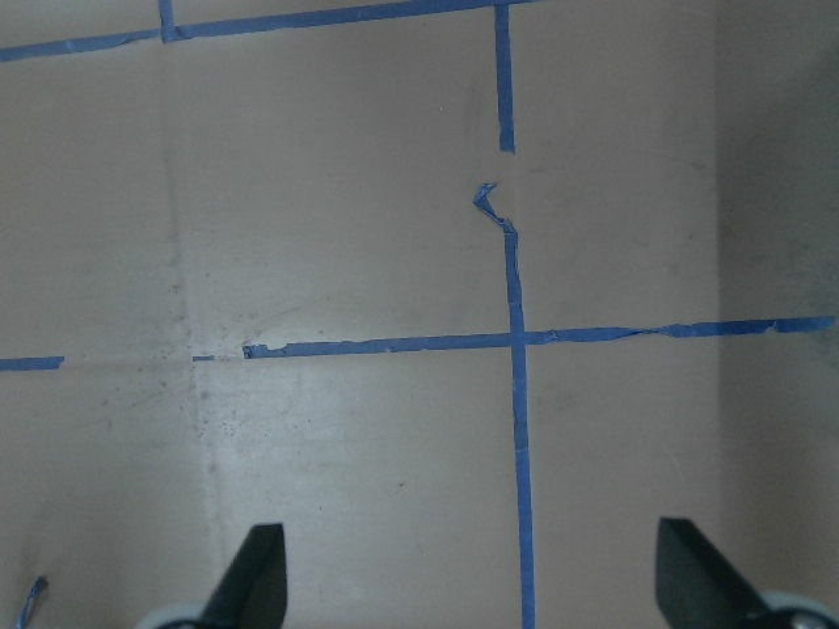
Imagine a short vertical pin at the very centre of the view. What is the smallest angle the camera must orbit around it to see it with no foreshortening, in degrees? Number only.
80
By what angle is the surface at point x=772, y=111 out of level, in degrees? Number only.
0
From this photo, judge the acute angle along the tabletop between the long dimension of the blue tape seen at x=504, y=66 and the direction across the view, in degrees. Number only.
86
